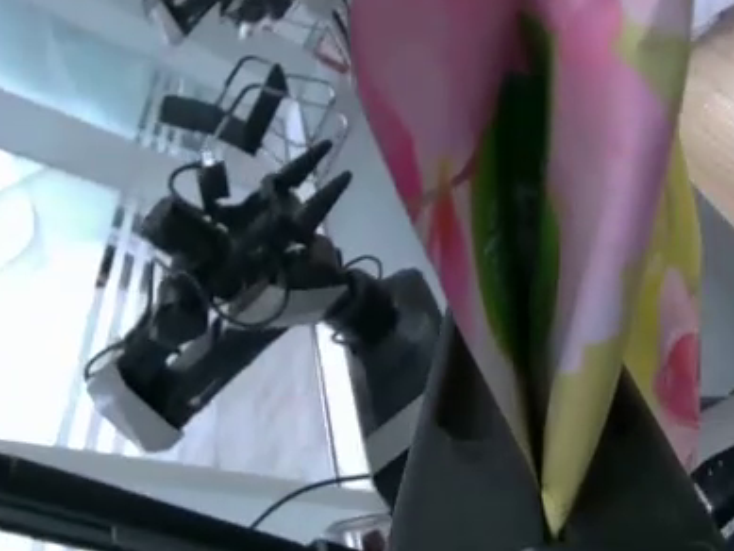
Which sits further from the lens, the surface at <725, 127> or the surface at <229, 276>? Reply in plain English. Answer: The surface at <229, 276> sits farther back.
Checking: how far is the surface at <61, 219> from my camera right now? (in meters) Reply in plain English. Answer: Roughly 2.907 m from the viewpoint.
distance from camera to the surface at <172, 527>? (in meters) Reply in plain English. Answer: About 0.434 m.
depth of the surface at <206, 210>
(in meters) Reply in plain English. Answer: Maybe 0.660 m.
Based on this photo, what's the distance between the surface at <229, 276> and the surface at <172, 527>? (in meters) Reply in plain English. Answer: Close to 0.291 m.
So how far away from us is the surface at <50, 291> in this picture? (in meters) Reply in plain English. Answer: Estimated at 2.696 m.
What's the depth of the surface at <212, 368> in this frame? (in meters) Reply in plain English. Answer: I'd say 0.748 m.
